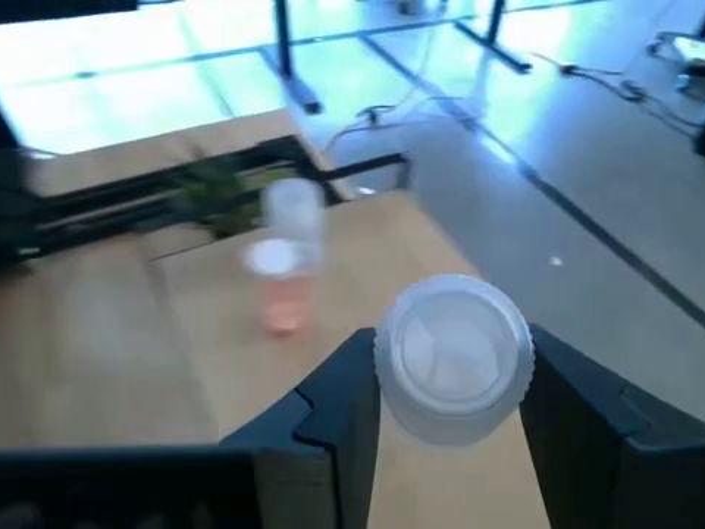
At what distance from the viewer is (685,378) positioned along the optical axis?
4.580 feet

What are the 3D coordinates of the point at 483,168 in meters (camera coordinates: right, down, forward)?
(0.598, -0.436, 2.113)

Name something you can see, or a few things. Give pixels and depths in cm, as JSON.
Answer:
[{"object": "white-capped bottle", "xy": [453, 360], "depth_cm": 8.9}]

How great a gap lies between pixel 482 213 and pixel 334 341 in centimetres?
171.1

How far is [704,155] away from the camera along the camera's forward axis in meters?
2.247

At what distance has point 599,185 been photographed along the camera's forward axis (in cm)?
205.4

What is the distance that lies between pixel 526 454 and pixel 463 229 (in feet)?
5.392

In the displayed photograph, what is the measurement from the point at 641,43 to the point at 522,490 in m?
3.773

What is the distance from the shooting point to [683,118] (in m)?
2.466

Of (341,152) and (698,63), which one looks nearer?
(341,152)

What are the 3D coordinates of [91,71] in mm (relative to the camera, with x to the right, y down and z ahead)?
(-1313, -980, 2561)

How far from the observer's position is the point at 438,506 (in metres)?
0.230

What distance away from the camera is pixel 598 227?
1.868 meters

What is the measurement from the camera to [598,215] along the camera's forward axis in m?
1.919

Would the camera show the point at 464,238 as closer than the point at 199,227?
No

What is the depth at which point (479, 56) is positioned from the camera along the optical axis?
114.33 inches

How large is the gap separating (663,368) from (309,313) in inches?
60.48

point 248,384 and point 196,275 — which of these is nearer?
point 248,384
